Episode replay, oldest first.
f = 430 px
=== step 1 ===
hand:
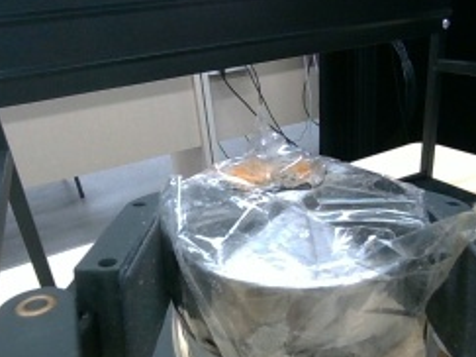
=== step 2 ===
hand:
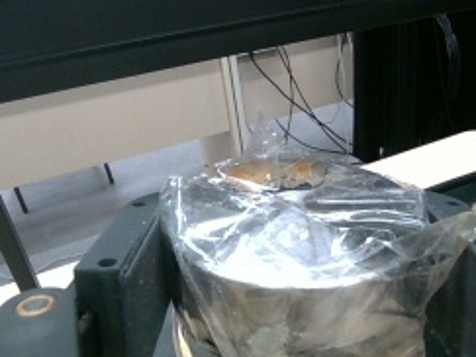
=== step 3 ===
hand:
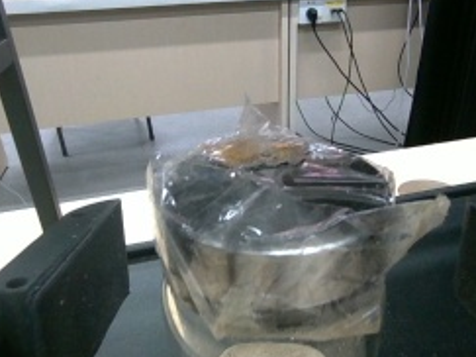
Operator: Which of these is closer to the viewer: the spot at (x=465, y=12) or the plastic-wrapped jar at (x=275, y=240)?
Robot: the plastic-wrapped jar at (x=275, y=240)
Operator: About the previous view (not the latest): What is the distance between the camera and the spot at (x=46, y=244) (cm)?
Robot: about 169.8 cm
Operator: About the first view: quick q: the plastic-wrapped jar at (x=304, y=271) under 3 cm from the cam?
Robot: no
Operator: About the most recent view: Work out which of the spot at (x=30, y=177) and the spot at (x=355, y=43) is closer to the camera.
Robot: the spot at (x=30, y=177)
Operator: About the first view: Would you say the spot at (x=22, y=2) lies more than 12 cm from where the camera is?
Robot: yes
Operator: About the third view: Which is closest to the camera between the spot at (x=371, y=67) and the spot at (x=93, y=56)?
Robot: the spot at (x=93, y=56)
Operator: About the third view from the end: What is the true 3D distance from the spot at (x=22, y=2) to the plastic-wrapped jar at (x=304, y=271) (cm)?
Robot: about 25.4 cm
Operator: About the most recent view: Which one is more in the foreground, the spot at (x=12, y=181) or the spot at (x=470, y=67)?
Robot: the spot at (x=470, y=67)
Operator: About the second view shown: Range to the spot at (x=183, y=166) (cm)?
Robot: about 225.4 cm
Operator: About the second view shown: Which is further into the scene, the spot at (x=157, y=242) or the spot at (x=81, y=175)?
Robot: the spot at (x=81, y=175)
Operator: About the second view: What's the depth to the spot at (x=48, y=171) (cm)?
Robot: about 146.6 cm
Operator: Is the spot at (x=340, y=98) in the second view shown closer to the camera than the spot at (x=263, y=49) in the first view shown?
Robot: no
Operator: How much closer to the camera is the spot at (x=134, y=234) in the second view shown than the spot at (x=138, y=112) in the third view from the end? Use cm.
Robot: 150.4 cm
